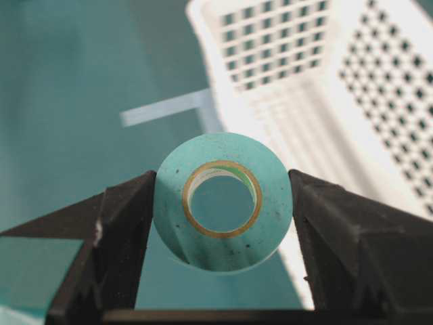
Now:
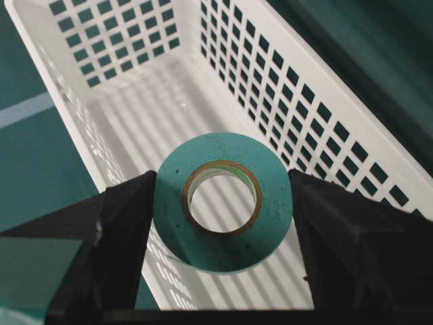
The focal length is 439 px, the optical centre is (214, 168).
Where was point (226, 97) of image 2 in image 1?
[359, 124]
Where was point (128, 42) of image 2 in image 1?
[274, 58]
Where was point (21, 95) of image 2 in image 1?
[160, 93]
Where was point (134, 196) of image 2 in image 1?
on the gripper
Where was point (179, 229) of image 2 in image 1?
moved
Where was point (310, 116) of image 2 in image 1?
out of view
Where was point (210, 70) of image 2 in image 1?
[346, 95]
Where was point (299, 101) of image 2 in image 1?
out of view
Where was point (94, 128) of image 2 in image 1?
hidden
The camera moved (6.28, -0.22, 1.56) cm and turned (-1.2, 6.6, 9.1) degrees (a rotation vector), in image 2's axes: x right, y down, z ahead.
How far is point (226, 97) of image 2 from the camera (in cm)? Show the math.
Match in image 1: (359, 124)
Lens distortion: small
Corrected for the turn = (359, 124) rotated by (1.2, -6.6, -9.1) degrees = (296, 98)
Parallax in x = 296 - 226 = 70 px
Pixels from centre = 296 - 214 = 82 px
Depth = (focal length × move right - pixels from centre × move ahead) / parallax = (439 × 6.28 - 82 × 1.56) / 70 = (2756.92 - 127.92) / 70 = 2629 / 70 = 37.6 cm
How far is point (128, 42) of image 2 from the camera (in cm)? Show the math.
Match in image 1: (274, 58)
Lens distortion: small
Corrected for the turn = (274, 58) rotated by (1.2, -6.6, -9.1) degrees = (205, 45)
Parallax in x = 205 - 128 = 77 px
Pixels from centre = 205 - 214 = -9 px
Depth = (focal length × move right - pixels from centre × move ahead) / parallax = (439 × 6.28 - (-9) × 1.56) / 77 = (2756.92 - (-14.04)) / 77 = 2770.96 / 77 = 36.0 cm
